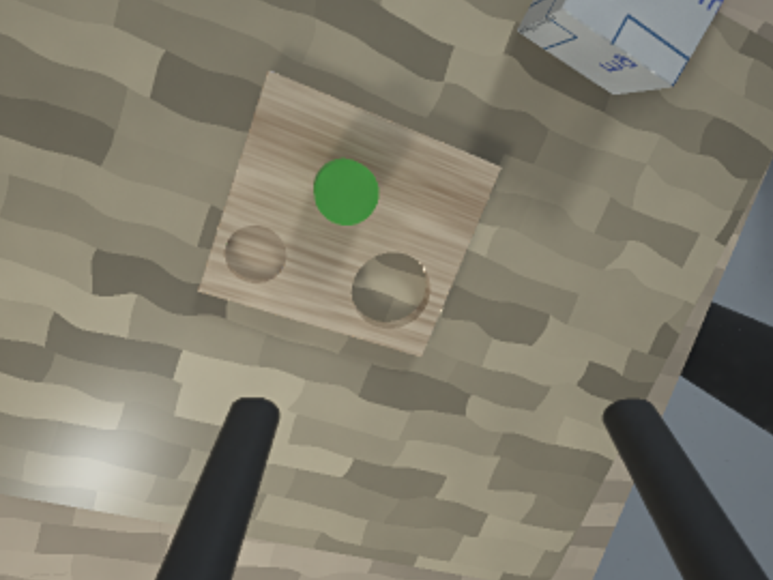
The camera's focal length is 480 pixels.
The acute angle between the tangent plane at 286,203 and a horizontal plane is 0 degrees.
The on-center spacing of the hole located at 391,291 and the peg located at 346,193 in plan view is 6.6 centimetres.
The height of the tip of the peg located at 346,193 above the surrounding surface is 2.4 centimetres.
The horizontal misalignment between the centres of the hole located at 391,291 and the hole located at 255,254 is 7.9 centimetres.
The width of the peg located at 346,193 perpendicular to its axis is 3.2 centimetres.
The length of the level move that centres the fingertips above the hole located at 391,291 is 2.5 centimetres.
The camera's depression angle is 70 degrees.
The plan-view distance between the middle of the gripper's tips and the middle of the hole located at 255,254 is 6.1 centimetres.
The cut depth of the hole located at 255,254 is 0.6 centimetres.
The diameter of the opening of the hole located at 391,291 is 4.7 centimetres.
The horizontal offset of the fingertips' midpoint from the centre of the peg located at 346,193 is 4.2 centimetres.
